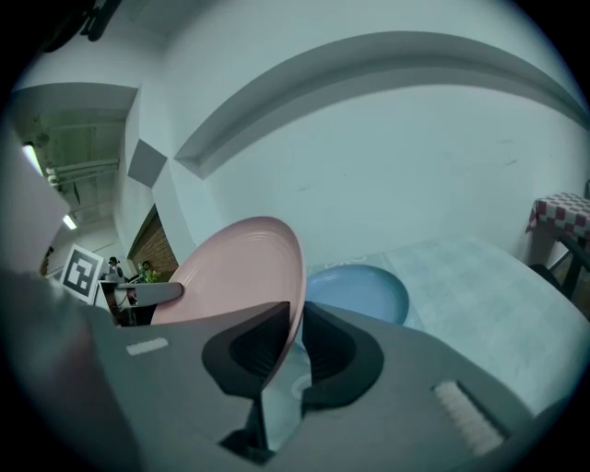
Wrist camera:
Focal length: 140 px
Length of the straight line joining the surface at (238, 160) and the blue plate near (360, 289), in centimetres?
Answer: about 73.4 centimetres
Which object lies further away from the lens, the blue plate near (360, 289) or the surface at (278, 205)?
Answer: the surface at (278, 205)
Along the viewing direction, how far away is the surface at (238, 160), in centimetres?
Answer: about 61.5 centimetres
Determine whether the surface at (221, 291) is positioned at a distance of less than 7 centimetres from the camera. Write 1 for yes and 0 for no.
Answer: 0
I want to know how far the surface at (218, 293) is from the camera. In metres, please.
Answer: about 0.164 metres
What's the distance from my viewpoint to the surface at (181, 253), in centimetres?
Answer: about 72.4 centimetres
